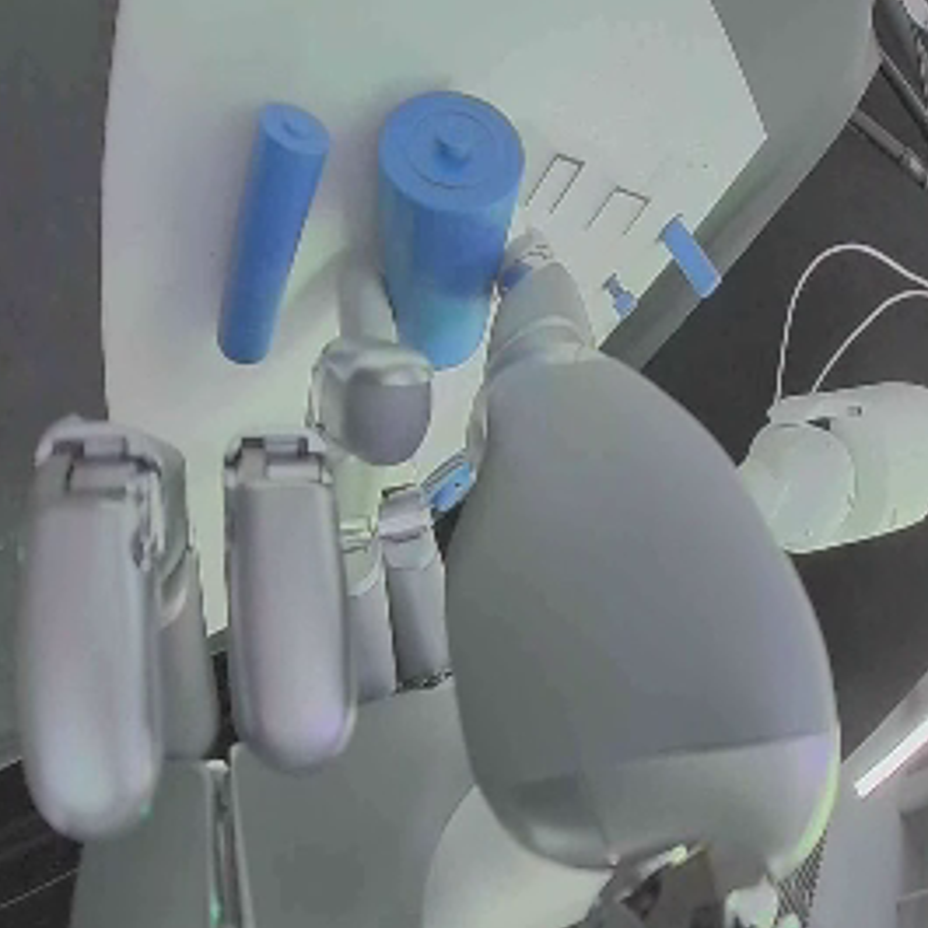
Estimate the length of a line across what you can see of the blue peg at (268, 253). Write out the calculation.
Actual size ~ 5.1 cm
Edge pixels: (246, 360), (298, 110)
Size in pixels = sqrt((298 - 246)**2 + (360 - 110)**2) = 255 px
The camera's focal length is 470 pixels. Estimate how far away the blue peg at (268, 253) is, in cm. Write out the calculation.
Distance = focal length * actual size / size in pixels = 470 * 5.1 / 255 = 9.4 cm
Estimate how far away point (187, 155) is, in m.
0.076
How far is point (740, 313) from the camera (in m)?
0.677
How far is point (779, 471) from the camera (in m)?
0.336
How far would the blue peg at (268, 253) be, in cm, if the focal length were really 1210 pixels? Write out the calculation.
Distance = focal length * actual size / size in pixels = 1210 * 5.1 / 255 = 24.2 cm
